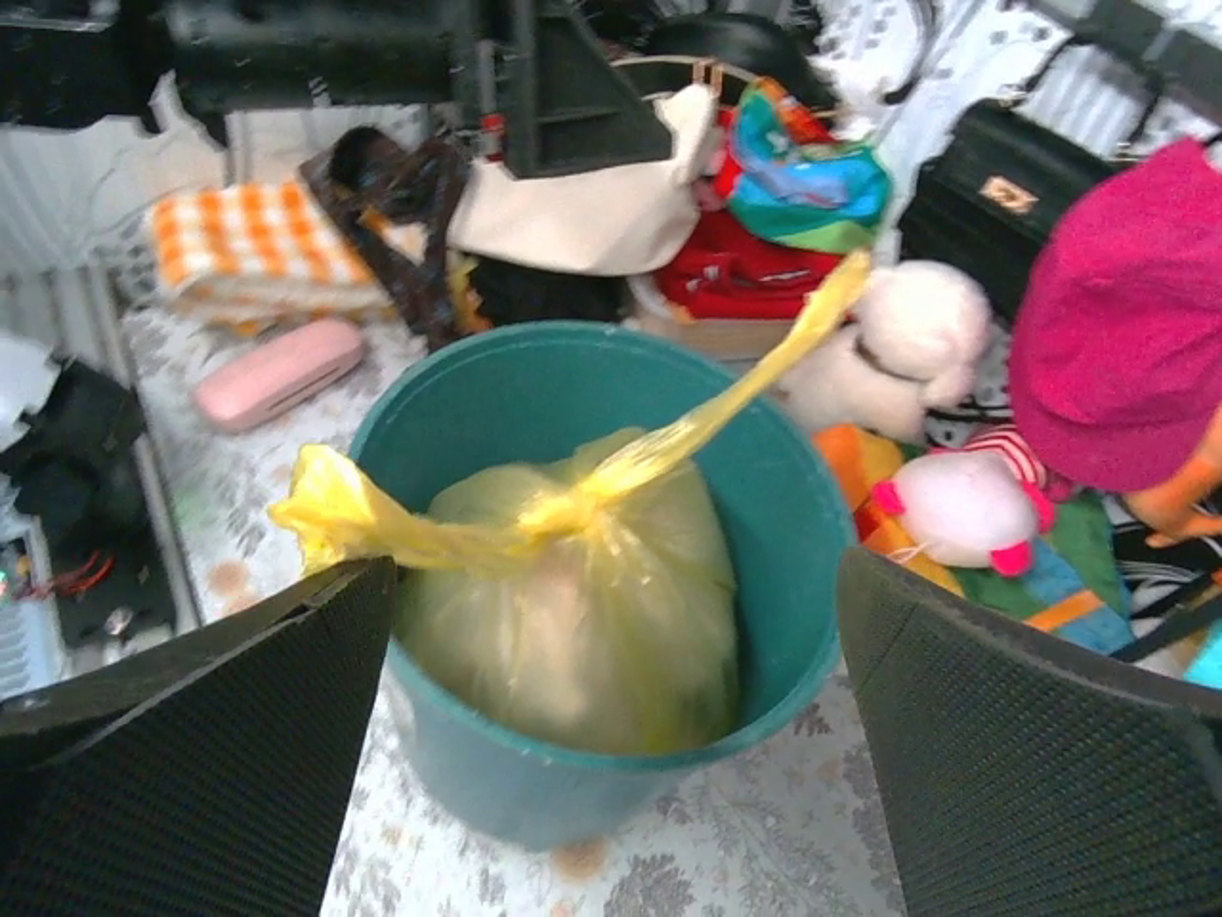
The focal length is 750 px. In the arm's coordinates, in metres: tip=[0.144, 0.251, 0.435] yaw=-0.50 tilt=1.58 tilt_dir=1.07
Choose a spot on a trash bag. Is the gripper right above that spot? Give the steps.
Trash bag: pixel (569, 583)
Where the gripper would land: below the picture
Error right in the picture ≈ 0.011 m
Error up in the picture ≈ 0.088 m
Picture right, in the arm's axes = (cos(yaw), sin(yaw)) = (cos(-0.50), sin(-0.50)) = (0.878, -0.479)
Picture up, in the arm's axes = (-sin(yaw), cos(yaw)) = (0.479, 0.878)
Move = error right × picture right + error up × picture up = 0.011 × (0.878, -0.479) + 0.088 × (0.479, 0.878) = (0.052, 0.072) m
Target = tip + move = (0.144, 0.251) + (0.052, 0.072) = (0.196, 0.323) m
Length of the move = √(0.052² + 0.072²) = 0.089 m
Lined up (within 0.02 m)? 0.089 ≥ 0.02, so no
